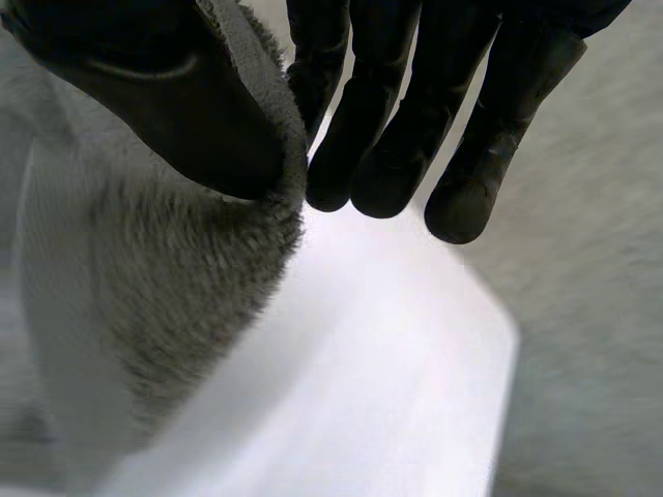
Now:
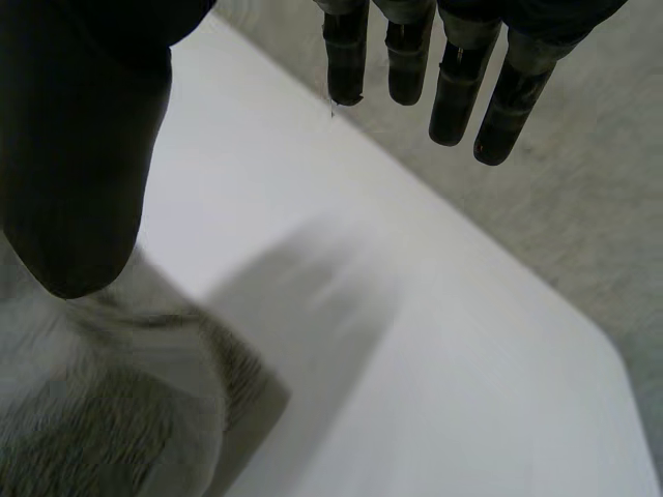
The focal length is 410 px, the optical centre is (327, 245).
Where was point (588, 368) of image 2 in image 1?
[488, 340]
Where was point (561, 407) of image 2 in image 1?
[458, 358]
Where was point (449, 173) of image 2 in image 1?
[423, 192]
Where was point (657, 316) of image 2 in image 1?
[546, 313]
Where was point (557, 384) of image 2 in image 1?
[460, 345]
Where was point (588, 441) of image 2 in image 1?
[468, 379]
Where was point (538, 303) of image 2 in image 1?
[466, 294]
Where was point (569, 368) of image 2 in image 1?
[473, 337]
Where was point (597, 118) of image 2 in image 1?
[526, 175]
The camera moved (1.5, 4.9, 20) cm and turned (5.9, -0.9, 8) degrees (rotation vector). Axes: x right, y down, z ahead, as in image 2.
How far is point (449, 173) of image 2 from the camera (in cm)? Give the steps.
Same point in image 1: (423, 192)
Lens distortion: small
With the camera's turn undone = (423, 192) rotated by (-5.9, 0.9, -8) degrees = (424, 221)
Shift in y = 221 − 173 = 48 px
Pixels from centre = 221 − 245 = -24 px
Depth = (focal length × move down − pixels from centre × move ahead) / shift = (410 × 4.9 − (-24) × 20) / 48 = (2009 − (-480)) / 48 = 2489 / 48 = 51.9 cm
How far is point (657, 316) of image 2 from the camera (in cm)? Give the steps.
Same point in image 1: (546, 313)
Lens distortion: small
With the camera's turn undone = (546, 313) rotated by (-5.9, 0.9, -8) degrees = (569, 325)
Shift in x = 569 − 657 = -88 px
Pixels from centre = 569 − 327 = 242 px
Depth = (focal length × move right − pixels from centre × move ahead) / shift = (410 × 1.5 − 242 × 20) / (-88) = (615 − 4840) / (-88) = -4225 / (-88) = 48.0 cm
